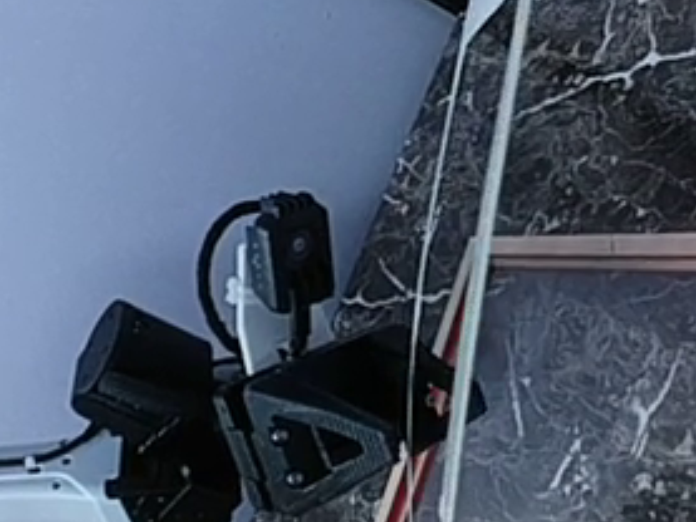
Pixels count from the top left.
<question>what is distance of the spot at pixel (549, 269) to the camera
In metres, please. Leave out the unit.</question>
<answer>0.629</answer>
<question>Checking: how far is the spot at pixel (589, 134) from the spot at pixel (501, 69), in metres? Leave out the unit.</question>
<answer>0.186</answer>
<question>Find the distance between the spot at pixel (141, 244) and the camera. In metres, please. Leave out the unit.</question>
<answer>0.887</answer>
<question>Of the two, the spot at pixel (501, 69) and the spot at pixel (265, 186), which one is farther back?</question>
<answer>spot at pixel (265, 186)</answer>
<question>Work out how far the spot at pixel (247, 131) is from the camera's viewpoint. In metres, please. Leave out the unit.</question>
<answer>0.914</answer>
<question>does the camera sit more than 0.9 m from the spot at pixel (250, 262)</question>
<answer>nope</answer>
